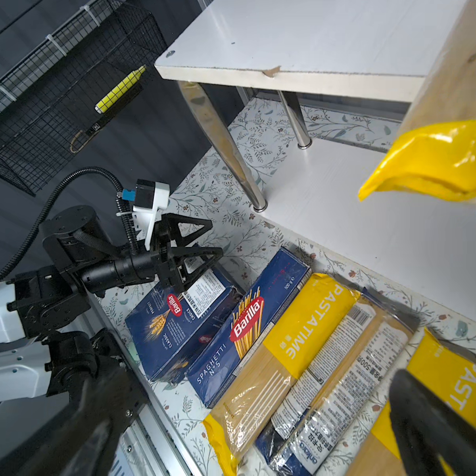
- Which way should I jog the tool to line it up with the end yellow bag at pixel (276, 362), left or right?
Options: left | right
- right
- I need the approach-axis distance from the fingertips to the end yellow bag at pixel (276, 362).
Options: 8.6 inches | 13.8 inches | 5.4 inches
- 8.6 inches
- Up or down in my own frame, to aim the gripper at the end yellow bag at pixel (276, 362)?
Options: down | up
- down
